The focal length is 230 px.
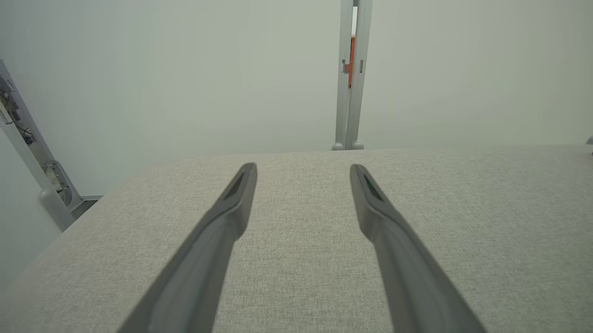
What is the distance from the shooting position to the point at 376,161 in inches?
15.70

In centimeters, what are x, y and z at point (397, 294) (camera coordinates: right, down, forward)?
(2.8, 3.7, 6.1)

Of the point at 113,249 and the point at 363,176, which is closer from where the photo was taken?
the point at 363,176

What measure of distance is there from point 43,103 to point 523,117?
5.104ft

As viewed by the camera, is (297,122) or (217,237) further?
(297,122)

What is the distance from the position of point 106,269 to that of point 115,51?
24.90 inches

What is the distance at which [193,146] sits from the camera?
75.4cm

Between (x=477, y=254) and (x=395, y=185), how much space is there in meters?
0.125

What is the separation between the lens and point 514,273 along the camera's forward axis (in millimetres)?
202

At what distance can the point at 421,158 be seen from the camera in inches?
15.91

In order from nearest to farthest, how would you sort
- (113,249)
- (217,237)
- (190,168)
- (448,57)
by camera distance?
(217,237) → (113,249) → (190,168) → (448,57)

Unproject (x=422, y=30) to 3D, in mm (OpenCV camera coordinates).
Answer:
(345, -353, 608)

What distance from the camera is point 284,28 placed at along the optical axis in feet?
1.967

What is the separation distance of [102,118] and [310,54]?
674 mm

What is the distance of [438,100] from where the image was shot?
0.704 m

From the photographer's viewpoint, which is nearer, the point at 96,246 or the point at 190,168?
the point at 96,246

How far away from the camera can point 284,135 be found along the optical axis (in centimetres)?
74.9

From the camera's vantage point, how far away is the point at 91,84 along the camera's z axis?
64.2 centimetres

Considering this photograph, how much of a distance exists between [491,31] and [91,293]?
3.213 feet

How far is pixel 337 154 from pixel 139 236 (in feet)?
1.099

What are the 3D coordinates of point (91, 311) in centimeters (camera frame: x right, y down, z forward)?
(-18.7, 14.0, 19.5)

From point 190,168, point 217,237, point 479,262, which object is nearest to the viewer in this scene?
point 217,237

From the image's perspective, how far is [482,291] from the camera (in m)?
0.191
